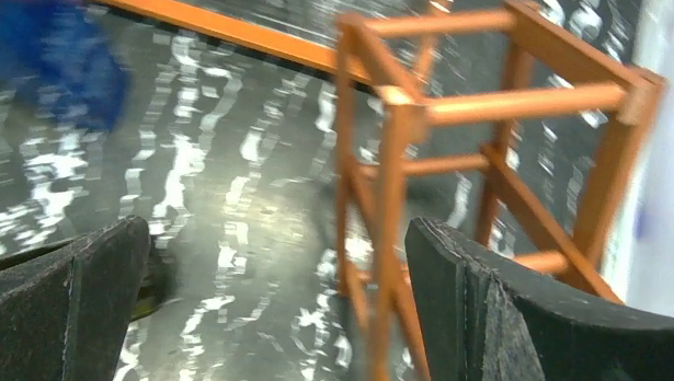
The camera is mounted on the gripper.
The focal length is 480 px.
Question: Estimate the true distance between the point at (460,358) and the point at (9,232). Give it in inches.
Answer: 16.1

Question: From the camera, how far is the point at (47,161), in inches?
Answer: 15.6

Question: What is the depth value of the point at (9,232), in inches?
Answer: 15.0

